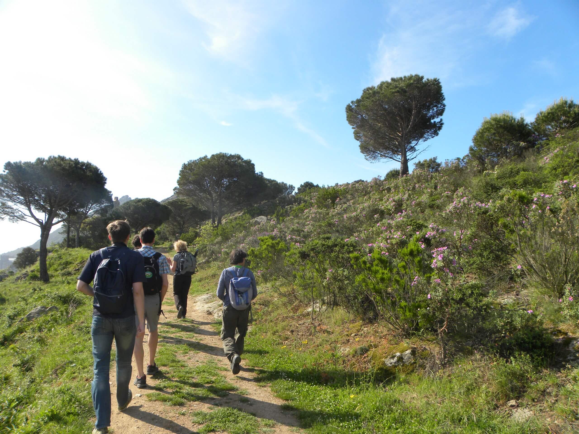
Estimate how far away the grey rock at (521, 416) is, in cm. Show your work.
Edge pixels: (511, 414), (533, 415)
Real size: about 19.1 cm
Size in pixels = sqrt((533 - 511)^2 + (415 - 414)^2) = 22 px
Focal length: about 310 px
Depth = focal length * real size / size in pixels = 310 * 19.1 / 22 = 269.1 cm
